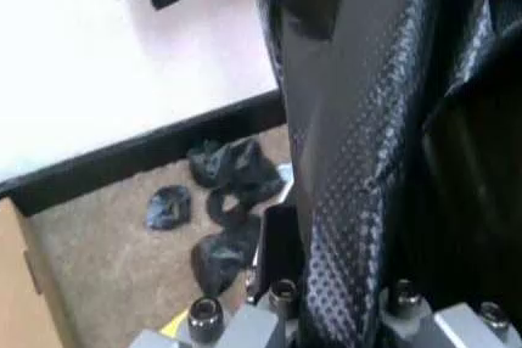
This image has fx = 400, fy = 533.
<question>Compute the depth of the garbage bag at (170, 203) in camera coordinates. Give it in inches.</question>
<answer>About 21.1 inches</answer>
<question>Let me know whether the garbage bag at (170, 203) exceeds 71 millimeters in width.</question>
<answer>No</answer>
